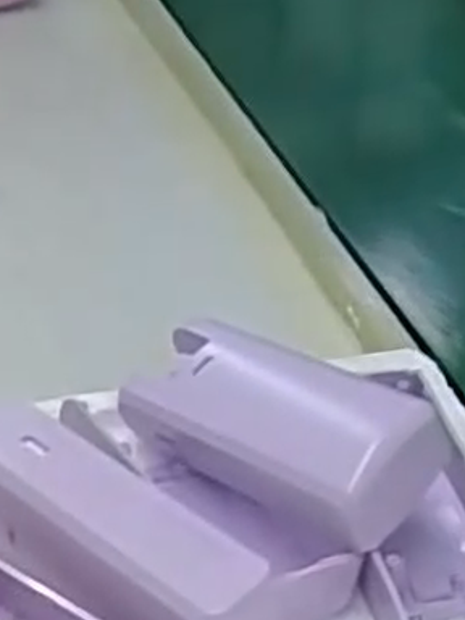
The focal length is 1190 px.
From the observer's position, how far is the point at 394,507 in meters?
0.34

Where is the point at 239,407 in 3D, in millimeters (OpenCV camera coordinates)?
(2, 30, 366)

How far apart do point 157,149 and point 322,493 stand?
31.6 cm

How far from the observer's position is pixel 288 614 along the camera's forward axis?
0.34 m

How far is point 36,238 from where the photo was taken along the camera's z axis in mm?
555

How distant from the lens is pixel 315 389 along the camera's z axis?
364mm

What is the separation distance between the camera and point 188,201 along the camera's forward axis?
22.25 inches

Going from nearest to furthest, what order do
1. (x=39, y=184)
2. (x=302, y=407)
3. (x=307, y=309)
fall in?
(x=302, y=407), (x=307, y=309), (x=39, y=184)

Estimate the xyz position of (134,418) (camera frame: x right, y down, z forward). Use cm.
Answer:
(-3.2, 3.6, 39.0)

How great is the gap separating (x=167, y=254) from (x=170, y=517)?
0.23 meters

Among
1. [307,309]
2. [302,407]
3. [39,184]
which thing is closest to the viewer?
[302,407]

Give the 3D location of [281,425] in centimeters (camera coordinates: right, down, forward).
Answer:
(1.5, 3.5, 35.4)

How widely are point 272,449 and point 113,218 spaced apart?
0.25 metres

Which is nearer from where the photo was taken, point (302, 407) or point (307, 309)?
point (302, 407)

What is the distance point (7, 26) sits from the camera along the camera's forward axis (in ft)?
2.37

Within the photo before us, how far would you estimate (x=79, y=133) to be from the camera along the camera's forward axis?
632 mm

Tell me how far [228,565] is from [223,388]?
0.08 meters

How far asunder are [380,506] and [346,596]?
3.4cm

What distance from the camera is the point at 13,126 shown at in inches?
25.02

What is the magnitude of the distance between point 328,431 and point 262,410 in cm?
2.6

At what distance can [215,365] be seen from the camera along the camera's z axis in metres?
0.38
